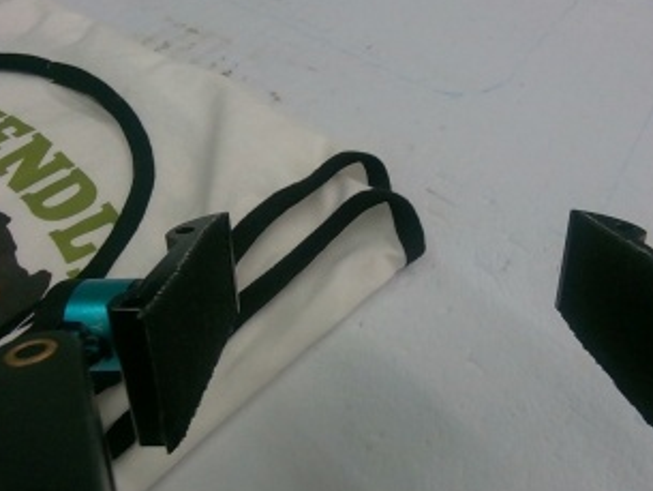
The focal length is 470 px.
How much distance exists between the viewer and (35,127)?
0.686ft

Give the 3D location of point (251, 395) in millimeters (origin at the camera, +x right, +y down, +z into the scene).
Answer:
(-23, 46, 145)

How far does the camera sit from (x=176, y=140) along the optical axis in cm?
20.7

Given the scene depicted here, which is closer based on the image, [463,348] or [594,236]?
[594,236]

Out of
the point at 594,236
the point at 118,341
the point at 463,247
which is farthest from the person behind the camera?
the point at 463,247

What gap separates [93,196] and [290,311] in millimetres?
93

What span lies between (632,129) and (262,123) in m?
0.184

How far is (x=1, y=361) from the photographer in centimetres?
6.5

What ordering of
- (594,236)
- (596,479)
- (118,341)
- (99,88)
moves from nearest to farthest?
(118,341) → (594,236) → (596,479) → (99,88)

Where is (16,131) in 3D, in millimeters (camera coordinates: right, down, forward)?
(-135, -49, 207)

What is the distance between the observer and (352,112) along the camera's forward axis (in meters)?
0.226

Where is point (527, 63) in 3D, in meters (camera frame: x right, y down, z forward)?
(0.114, -0.103, 0.256)

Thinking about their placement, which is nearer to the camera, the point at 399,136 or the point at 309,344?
the point at 309,344

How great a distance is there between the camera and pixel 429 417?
0.142 meters

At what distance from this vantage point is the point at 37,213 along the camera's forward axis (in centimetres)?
18.0

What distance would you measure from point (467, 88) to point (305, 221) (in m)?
0.124

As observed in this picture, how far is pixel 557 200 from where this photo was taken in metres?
0.196

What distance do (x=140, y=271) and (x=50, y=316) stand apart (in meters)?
0.089

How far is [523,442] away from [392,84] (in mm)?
177

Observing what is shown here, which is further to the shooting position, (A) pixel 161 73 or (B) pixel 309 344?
(A) pixel 161 73

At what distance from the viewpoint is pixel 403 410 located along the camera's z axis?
14.3 centimetres

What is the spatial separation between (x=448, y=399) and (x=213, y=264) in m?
0.090

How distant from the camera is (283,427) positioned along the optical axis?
0.456ft
